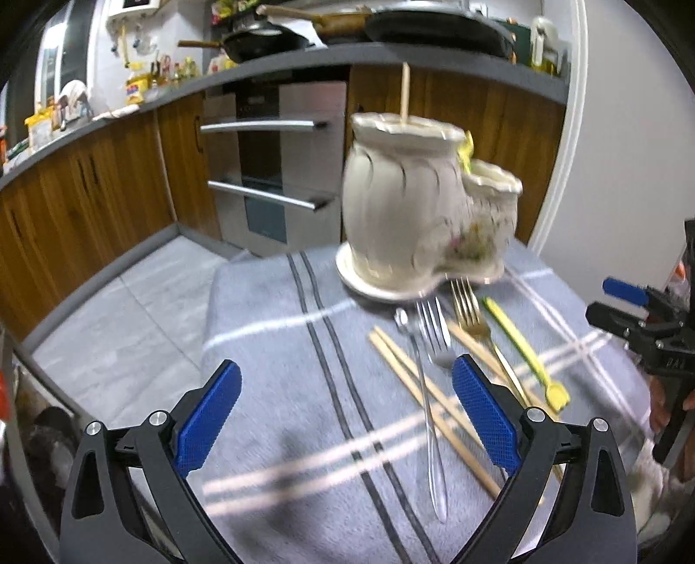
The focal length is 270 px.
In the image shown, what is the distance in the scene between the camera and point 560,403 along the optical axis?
152 millimetres

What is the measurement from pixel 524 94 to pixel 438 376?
0.48 metres

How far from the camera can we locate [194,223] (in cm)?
113.7

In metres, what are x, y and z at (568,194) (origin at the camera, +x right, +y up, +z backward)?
(0.328, 0.137, -0.277)

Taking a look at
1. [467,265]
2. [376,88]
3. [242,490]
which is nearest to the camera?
[242,490]

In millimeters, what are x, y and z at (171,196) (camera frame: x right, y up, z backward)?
(-930, 479, -1130)

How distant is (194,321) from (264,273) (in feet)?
2.55

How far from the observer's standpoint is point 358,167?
0.17 metres

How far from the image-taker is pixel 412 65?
0.35m

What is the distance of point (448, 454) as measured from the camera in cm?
13.7

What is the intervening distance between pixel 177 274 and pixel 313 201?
2.654 feet

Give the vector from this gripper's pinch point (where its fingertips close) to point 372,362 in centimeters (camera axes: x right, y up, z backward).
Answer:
(1.8, -2.1, -6.3)

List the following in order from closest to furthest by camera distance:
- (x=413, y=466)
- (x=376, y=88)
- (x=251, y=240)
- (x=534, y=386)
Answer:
(x=413, y=466), (x=534, y=386), (x=376, y=88), (x=251, y=240)

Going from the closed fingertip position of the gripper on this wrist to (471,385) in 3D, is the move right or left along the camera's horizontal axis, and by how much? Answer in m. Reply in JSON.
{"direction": "right", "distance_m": 0.049}

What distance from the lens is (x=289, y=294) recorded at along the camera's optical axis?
0.793ft

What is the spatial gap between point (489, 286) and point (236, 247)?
3.287 feet

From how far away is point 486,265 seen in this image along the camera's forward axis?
0.23m

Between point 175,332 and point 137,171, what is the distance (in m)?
0.82

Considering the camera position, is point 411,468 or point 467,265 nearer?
point 411,468

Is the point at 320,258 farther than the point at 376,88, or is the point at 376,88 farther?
the point at 376,88

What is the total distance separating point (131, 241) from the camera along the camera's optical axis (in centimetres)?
102.6

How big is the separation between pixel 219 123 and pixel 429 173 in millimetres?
859

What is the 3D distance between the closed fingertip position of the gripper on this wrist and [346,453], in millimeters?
66

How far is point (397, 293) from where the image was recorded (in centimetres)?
22.2

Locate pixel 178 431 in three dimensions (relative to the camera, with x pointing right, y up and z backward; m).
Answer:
(-0.050, -0.043, -0.059)

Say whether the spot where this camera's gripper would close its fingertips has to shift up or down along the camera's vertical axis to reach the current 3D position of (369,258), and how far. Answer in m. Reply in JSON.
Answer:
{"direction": "up", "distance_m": 0.057}
